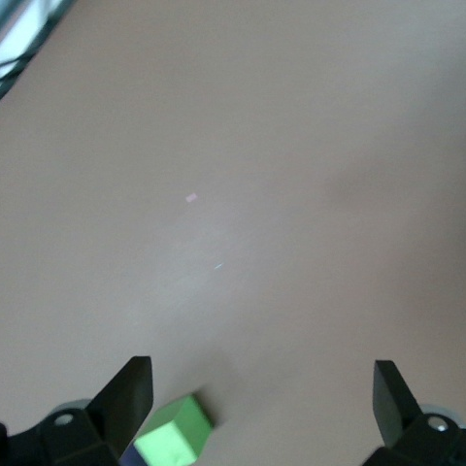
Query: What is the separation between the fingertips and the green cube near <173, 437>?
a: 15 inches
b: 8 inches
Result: a
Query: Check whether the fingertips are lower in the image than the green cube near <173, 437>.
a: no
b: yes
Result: a
